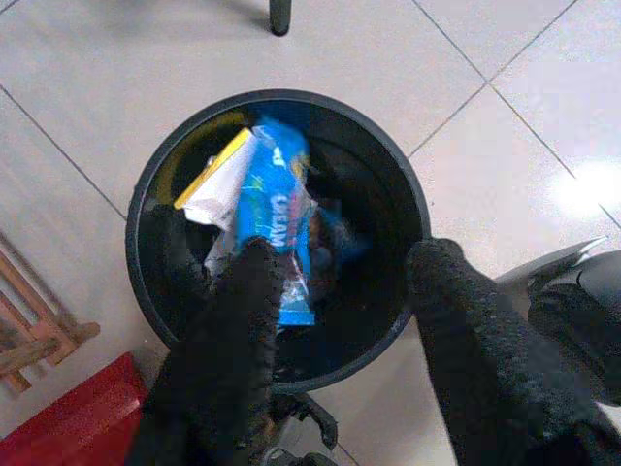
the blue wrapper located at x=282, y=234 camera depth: 0.377m.
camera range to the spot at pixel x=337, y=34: 0.596m.
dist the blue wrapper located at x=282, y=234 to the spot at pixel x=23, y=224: 0.412m.
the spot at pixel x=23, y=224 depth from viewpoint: 0.551m.
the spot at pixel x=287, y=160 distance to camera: 0.380m.
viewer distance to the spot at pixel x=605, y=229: 0.616m.
